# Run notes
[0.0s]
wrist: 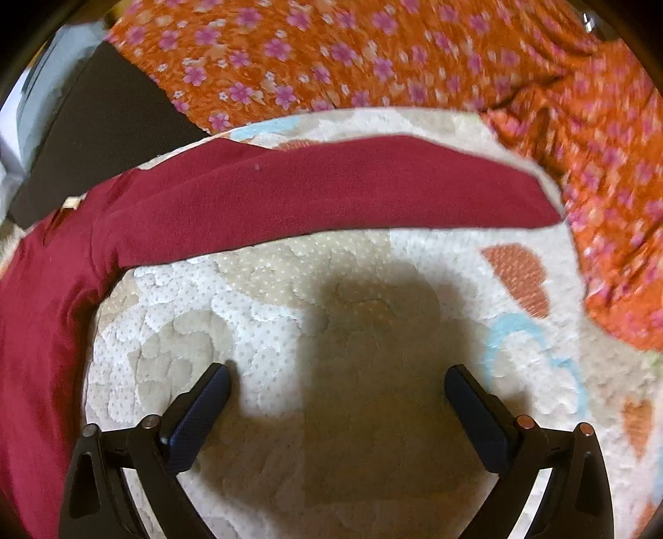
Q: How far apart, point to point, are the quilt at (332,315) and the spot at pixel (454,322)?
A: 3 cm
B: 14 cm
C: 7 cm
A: C
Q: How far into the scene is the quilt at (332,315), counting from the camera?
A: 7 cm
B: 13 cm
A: B
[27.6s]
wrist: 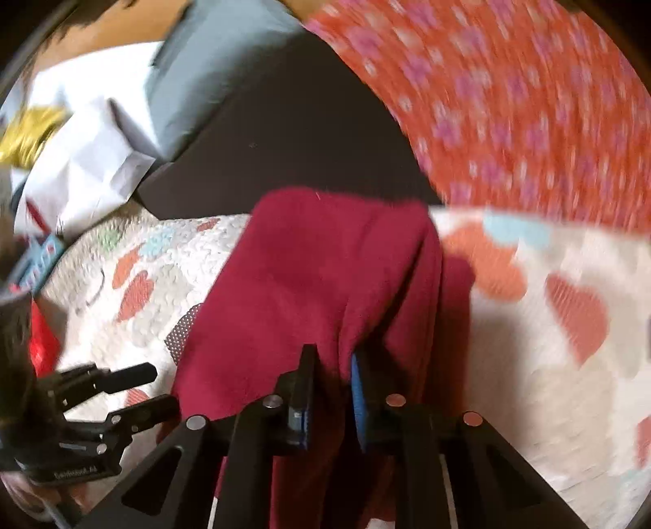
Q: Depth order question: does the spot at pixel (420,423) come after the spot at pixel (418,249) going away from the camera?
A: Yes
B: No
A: B
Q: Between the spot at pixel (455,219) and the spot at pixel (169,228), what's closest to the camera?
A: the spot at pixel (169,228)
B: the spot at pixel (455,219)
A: B
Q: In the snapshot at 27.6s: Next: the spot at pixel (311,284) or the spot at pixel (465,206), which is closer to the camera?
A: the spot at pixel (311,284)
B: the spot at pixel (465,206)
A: A
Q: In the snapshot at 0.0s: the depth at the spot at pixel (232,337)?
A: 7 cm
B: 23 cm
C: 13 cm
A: C
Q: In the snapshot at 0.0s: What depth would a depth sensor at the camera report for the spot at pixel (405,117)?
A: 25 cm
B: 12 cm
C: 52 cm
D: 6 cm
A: A
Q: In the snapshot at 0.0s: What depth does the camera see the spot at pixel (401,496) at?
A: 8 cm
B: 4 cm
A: A
